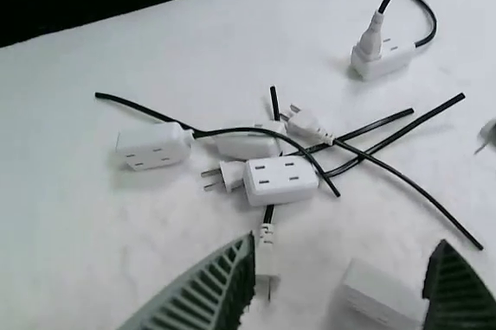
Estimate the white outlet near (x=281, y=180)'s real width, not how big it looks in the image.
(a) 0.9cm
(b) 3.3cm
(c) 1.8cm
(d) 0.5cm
b
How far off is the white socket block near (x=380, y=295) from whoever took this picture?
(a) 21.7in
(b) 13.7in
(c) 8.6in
c
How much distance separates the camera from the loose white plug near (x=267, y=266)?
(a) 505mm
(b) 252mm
b
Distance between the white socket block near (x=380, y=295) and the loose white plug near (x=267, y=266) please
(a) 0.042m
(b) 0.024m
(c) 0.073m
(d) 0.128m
c
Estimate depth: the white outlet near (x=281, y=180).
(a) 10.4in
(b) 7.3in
a
